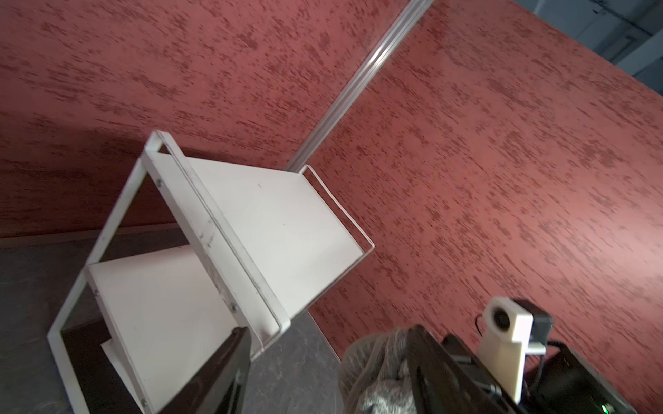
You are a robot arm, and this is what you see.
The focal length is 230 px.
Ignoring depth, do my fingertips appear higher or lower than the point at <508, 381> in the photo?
Higher.

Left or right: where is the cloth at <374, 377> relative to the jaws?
Right.

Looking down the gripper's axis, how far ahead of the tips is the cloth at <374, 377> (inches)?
Roughly 2.7 in.

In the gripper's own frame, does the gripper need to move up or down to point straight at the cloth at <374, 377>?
Down.

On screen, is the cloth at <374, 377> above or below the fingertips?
Below.

